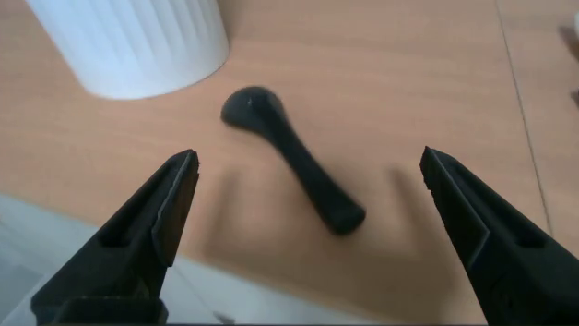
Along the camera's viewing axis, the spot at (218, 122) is 27 centimetres out.
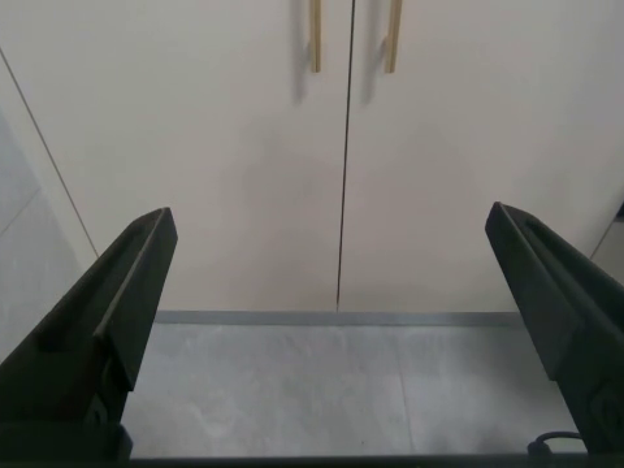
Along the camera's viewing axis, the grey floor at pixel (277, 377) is 83 centimetres out.
